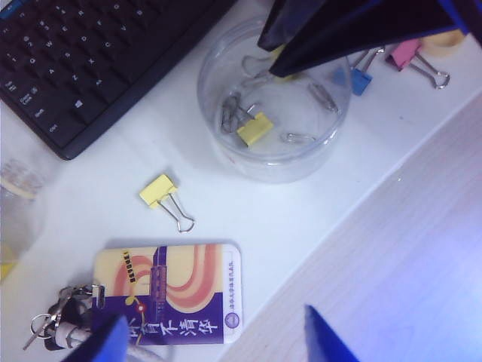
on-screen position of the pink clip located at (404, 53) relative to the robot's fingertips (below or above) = Above
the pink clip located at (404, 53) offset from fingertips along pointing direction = 8.6 in
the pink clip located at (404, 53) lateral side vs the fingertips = Right
